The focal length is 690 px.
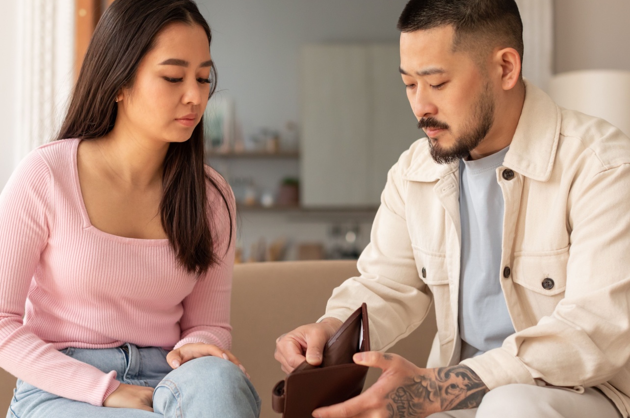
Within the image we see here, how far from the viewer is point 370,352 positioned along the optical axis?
107cm

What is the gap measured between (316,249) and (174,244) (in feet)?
15.7

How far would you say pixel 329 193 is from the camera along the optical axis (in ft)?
19.5

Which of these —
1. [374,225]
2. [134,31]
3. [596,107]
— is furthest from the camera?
[596,107]

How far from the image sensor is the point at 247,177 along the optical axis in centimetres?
633

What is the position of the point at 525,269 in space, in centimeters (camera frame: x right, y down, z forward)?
(40, 12, 133)

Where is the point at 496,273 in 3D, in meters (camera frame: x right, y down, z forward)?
(0.36, 0.13, 1.39)

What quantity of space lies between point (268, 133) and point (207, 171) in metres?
4.66

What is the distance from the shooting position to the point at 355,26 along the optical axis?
628 centimetres

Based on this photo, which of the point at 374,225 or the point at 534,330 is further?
the point at 374,225

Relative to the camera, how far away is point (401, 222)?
156 cm

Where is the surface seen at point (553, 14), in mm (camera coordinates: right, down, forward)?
(1161, -943, 3432)

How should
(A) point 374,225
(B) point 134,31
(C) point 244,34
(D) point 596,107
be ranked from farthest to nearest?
(C) point 244,34 → (D) point 596,107 → (A) point 374,225 → (B) point 134,31

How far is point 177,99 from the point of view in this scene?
1408 mm

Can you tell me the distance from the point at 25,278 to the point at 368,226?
16.5 feet

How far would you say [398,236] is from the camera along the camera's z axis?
1554 millimetres

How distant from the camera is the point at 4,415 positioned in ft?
5.86

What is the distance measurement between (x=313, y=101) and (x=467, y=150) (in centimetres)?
464

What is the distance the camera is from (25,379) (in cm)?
126

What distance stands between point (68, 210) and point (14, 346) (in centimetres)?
27

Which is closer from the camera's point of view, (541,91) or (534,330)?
(534,330)

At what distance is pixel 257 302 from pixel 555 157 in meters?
0.92

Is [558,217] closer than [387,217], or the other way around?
[558,217]
